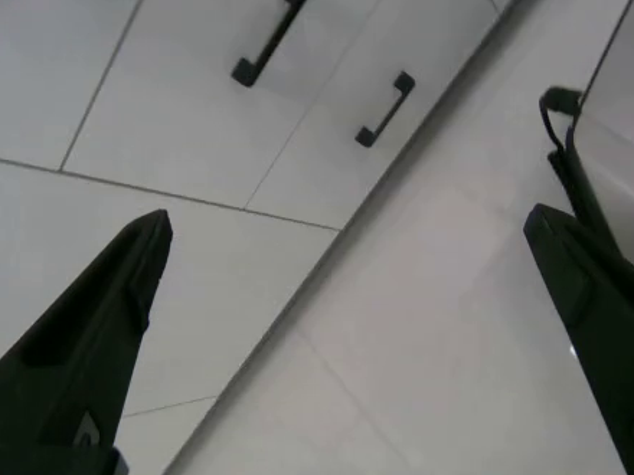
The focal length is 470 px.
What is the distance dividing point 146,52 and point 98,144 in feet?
0.284

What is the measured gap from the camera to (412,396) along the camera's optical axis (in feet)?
2.452

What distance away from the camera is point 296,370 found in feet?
2.834

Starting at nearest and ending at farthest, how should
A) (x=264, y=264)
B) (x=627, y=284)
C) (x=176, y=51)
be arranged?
(x=627, y=284) < (x=176, y=51) < (x=264, y=264)

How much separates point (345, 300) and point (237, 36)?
0.517 m

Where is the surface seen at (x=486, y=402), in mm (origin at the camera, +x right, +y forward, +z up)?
(253, 695, -247)

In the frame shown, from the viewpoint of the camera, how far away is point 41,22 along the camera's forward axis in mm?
324

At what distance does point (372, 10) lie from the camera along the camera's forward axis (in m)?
0.473

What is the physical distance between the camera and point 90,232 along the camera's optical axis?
0.442 metres

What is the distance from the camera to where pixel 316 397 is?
837 millimetres

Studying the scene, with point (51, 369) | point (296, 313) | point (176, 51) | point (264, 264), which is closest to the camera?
point (51, 369)

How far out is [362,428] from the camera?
2.578ft

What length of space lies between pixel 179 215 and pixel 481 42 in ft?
1.399

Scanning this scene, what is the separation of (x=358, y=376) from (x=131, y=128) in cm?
56.3

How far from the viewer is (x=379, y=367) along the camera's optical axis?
0.782 metres

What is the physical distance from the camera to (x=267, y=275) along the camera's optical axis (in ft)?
2.077

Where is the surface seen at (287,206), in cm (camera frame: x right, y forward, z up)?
(-3.6, 57.6, 3.6)

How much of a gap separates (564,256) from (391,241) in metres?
0.690

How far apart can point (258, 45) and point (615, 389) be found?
40.4cm

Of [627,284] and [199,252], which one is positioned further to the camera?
[199,252]

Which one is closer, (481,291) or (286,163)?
(286,163)

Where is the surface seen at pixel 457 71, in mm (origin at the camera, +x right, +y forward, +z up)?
(179, 606, 210)
